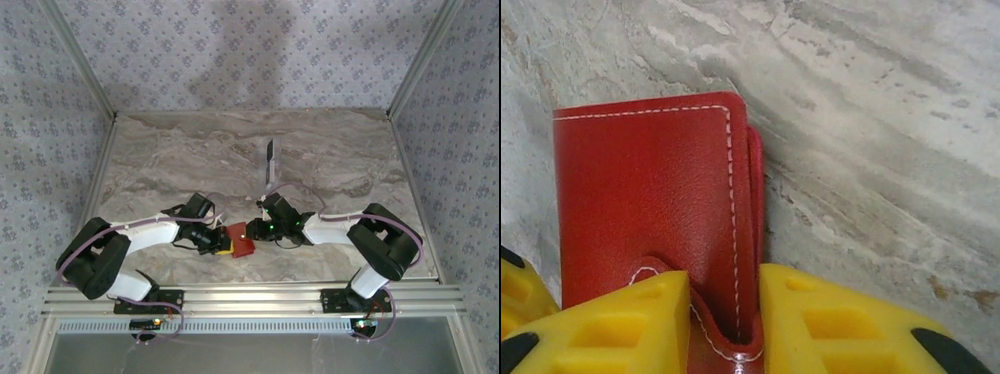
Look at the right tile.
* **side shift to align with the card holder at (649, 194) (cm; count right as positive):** -1.9
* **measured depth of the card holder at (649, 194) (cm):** 10.9
